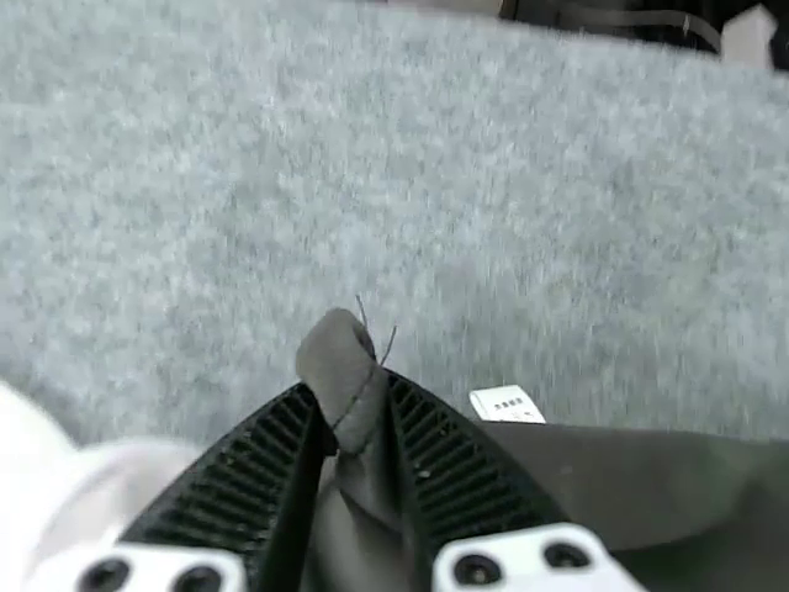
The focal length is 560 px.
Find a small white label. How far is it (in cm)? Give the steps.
Position in the image: (501, 402)
Edges: (469, 401), (535, 404)
Apparent span = √((535 − 469)² + (404 − 401)²) = 66 px
Real span ≈ 2.2 cm
Distance = focal length × real span / apparent span = 560 × 2.2 / 66 = 18.7 cm
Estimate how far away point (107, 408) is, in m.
0.192
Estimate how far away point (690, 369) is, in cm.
19.9
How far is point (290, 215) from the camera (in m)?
0.211
